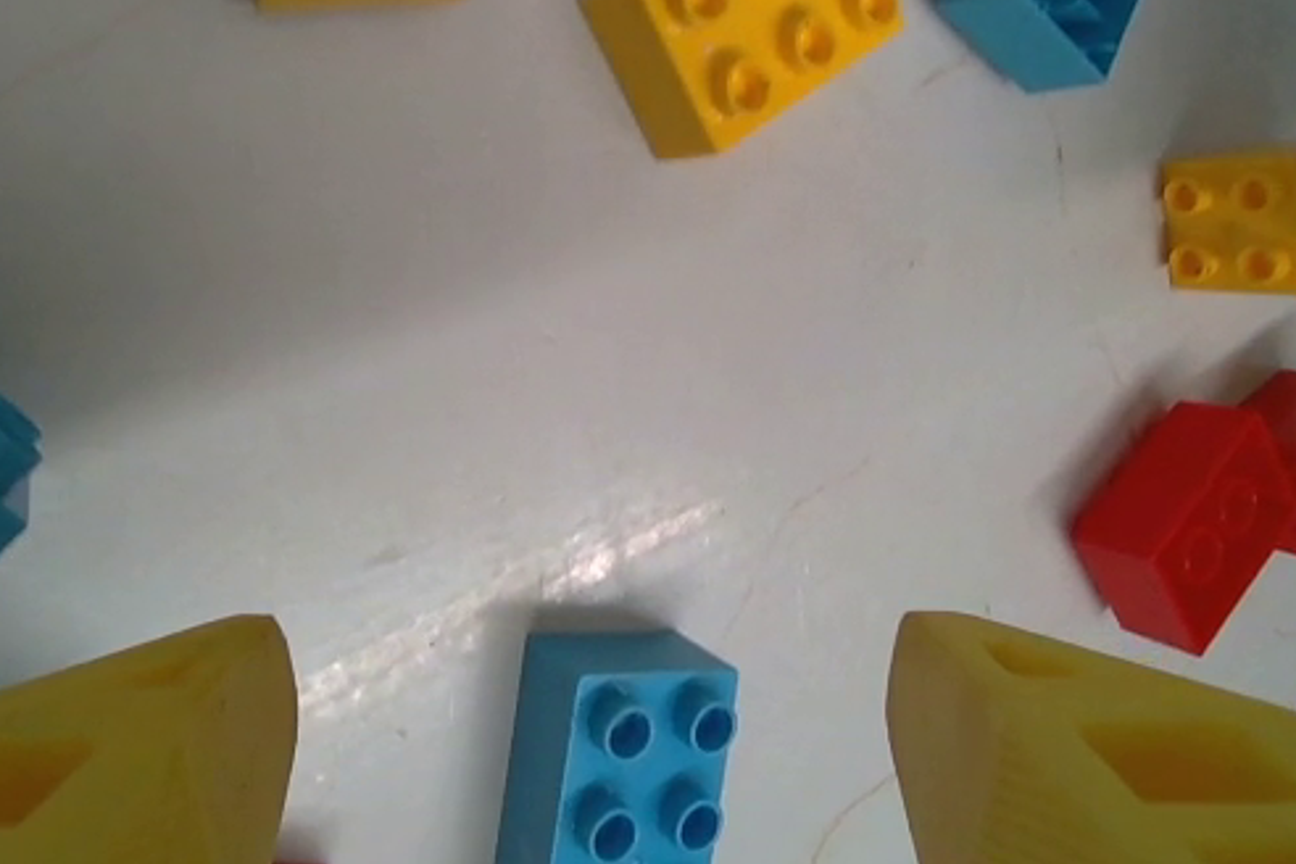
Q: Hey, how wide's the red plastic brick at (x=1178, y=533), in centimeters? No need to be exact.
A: Around 4 cm, I'd say.
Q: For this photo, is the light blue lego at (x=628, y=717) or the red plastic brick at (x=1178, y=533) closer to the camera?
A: The light blue lego, by the look of it.
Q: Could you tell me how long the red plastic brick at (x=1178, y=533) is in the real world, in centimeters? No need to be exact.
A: It measures roughly 6 cm.
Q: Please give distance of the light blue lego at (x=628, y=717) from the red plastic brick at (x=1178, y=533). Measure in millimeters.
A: I'd say 138 mm.
